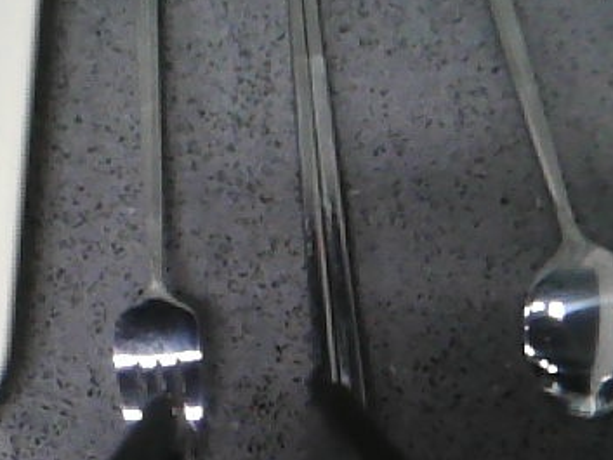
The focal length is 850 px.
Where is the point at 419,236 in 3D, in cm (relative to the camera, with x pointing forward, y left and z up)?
(25.6, -3.3, -0.2)

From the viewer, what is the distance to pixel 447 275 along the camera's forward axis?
25.4cm

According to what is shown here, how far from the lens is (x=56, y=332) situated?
0.25 m

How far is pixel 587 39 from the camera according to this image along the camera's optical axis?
270 mm

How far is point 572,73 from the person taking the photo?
26.8 cm

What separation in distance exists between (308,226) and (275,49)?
58 millimetres

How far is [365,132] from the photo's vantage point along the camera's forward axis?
26.3cm

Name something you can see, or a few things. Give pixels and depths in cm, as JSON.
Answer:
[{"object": "fork", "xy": [153, 240], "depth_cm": 25.3}, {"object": "chopsticks", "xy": [318, 170], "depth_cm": 25.6}, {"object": "spoon", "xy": [587, 318], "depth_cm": 24.8}]

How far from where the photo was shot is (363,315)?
25.1 cm

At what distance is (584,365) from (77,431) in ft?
0.47

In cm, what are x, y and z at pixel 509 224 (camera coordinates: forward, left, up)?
(25.8, -5.9, 0.2)

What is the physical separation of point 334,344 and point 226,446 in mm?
42

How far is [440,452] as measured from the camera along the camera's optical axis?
24.4 cm

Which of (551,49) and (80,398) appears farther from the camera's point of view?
(551,49)

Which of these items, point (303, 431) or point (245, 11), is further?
point (245, 11)

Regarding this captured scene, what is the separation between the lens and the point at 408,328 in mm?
250

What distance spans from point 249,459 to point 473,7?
153 millimetres
